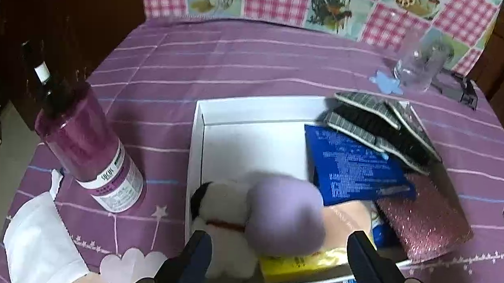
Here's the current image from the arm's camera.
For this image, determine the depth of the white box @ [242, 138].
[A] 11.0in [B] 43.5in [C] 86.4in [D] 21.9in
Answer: A
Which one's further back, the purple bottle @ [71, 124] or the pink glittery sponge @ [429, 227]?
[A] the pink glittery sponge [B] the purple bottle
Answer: A
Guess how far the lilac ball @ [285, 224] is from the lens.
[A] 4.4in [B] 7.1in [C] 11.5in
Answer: B
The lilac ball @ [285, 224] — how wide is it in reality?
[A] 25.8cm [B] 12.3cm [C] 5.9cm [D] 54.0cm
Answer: C
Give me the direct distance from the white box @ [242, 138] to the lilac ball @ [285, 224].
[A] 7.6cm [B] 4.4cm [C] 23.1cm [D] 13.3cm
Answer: D
